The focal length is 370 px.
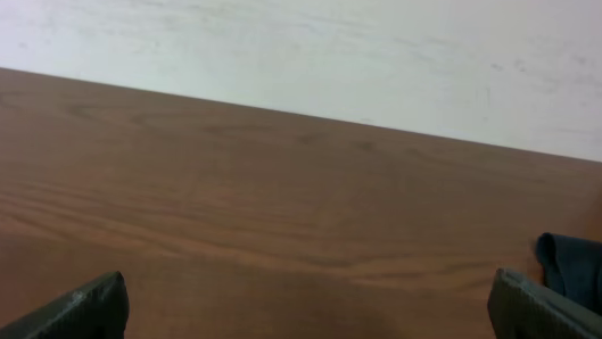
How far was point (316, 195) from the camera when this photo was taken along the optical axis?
0.429 meters

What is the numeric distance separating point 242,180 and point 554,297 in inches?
14.80

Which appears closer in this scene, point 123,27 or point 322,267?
point 322,267

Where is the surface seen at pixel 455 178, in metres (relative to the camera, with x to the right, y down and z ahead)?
(0.216, 0.012, 0.512)

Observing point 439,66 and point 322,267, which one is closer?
point 322,267

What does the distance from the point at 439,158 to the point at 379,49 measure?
0.190 meters

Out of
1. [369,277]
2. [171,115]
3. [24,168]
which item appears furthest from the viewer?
[171,115]

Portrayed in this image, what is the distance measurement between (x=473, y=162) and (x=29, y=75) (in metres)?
0.720

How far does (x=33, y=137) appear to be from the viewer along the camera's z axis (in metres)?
0.445

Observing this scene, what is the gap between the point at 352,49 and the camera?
1.845 feet

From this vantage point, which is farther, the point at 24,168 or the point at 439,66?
the point at 439,66

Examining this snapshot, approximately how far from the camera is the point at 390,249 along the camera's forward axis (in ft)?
1.207

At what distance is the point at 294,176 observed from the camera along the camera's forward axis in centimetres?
45.5

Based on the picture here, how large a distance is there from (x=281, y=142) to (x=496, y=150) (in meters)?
0.366

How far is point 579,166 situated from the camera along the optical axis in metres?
0.609

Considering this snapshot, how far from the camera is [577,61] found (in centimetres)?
55.0

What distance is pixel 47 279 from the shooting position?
28.2 centimetres

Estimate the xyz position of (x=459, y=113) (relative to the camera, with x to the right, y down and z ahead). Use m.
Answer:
(0.261, -0.093, 0.604)

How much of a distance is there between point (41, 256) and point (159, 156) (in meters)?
0.177

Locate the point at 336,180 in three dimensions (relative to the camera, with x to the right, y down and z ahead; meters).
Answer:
(0.044, 0.013, 0.461)

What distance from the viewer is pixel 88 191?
376mm

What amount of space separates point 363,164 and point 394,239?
0.483 ft

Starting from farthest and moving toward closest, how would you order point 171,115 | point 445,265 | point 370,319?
1. point 171,115
2. point 445,265
3. point 370,319
